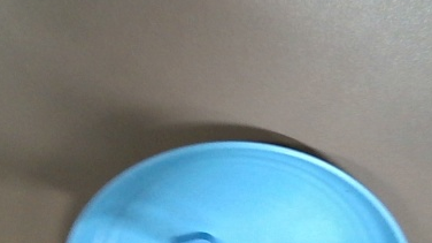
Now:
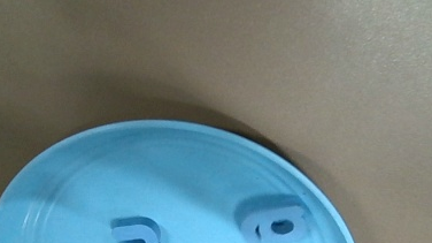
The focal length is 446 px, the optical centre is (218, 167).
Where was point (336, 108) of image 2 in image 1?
[365, 110]
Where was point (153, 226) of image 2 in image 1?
[211, 239]
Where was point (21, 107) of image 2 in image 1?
[79, 147]
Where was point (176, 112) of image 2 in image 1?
[220, 133]
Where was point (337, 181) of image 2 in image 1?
[374, 175]
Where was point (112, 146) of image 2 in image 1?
[166, 172]
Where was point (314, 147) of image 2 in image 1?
[350, 148]
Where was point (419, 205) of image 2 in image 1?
out of view
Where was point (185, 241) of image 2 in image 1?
out of view
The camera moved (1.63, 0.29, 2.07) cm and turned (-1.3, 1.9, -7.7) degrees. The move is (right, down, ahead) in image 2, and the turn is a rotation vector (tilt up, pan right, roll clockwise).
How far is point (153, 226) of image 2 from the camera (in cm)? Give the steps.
Match in image 1: (211, 239)
Lens distortion: small
With the camera's turn undone = (211, 239) rotated by (1.3, -1.9, 7.7) degrees = (187, 226)
Parallax in x = 187 − 153 = 34 px
Pixels from centre = 187 − 218 = -31 px
Depth = (focal length × move right − pixels from centre × move ahead) / parallax = (446 × 1.63 − (-31) × 2.07) / 34 = (726.98 − (-64.17)) / 34 = 791.15 / 34 = 23.3 cm
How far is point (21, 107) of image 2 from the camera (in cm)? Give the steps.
Match in image 1: (79, 147)
Lens distortion: small
With the camera's turn undone = (79, 147) rotated by (1.3, -1.9, 7.7) degrees = (67, 117)
Parallax in x = 67 − 21 = 46 px
Pixels from centre = 67 − 218 = -151 px
Depth = (focal length × move right − pixels from centre × move ahead) / parallax = (446 × 1.63 − (-151) × 2.07) / 46 = (726.98 − (-312.57)) / 46 = 1039.55 / 46 = 22.6 cm
